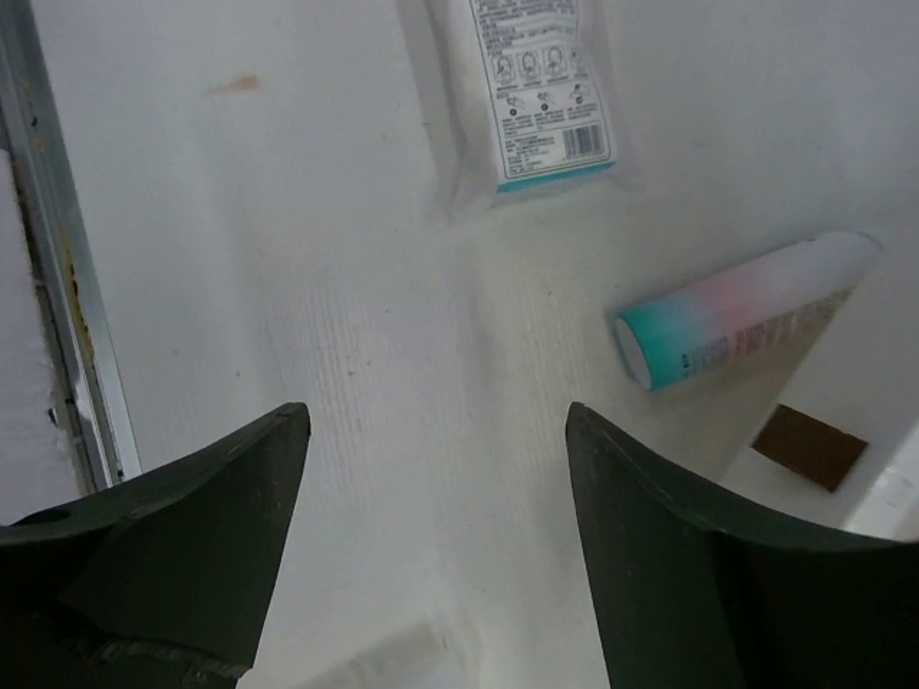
**Still short of the teal cap after the jaws advance 20 centimetres straight ahead?**
no

**Determine if the teal cap is positioned left of the end effector.**
no

